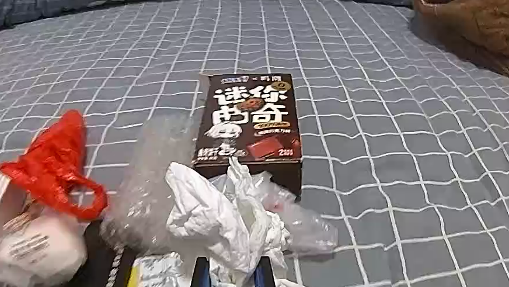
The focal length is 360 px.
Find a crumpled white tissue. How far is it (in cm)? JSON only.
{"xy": [220, 215], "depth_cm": 12.0}
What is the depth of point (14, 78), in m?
0.568
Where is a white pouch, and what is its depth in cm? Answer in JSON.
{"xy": [40, 251], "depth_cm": 23.9}
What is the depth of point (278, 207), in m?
0.262
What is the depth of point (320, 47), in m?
0.583
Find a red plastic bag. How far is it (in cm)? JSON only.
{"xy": [51, 163], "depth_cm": 27.4}
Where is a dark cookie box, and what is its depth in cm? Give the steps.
Position in the image: (250, 127)
Edge pixels: (197, 136), (300, 136)
Size in the image = 300 - 197 = 103 px
Real size ≈ 9.1 cm
Distance = focal length · real size / size in the image = 360 · 9.1 / 103 = 31.8 cm
